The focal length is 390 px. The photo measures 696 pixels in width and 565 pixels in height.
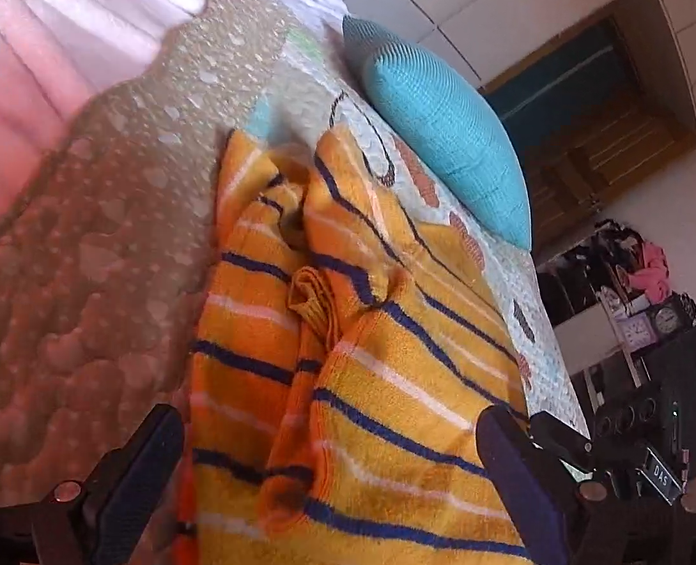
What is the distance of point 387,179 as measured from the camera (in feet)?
1.37

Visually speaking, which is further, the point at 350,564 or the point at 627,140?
the point at 627,140

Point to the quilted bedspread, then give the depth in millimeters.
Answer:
(68,302), 110 millimeters

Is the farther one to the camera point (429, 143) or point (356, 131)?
point (429, 143)

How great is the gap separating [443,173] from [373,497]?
0.54m

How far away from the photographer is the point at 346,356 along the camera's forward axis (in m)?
0.13

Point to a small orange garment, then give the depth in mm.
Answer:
(355, 380), 129 mm

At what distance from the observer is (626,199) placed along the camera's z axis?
2.14 m

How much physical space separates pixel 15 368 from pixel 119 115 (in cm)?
13.3

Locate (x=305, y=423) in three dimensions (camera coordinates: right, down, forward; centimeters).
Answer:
(-1.3, 4.6, 12.1)

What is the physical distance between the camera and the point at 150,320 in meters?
0.14

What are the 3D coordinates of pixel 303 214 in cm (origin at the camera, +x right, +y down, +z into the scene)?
(-2.2, -3.4, 19.4)

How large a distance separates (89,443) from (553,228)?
2.86 m

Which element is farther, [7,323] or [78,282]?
[78,282]

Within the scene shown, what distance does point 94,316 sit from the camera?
11.7cm

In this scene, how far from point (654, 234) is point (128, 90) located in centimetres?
267.7

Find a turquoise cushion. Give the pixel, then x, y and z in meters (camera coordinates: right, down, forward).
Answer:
(443, 124), at (0.132, -0.216, 0.496)

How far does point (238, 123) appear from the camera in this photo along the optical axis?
0.834 ft

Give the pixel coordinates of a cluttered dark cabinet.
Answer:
[674,380]

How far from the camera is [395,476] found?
0.397 feet

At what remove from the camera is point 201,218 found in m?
0.18
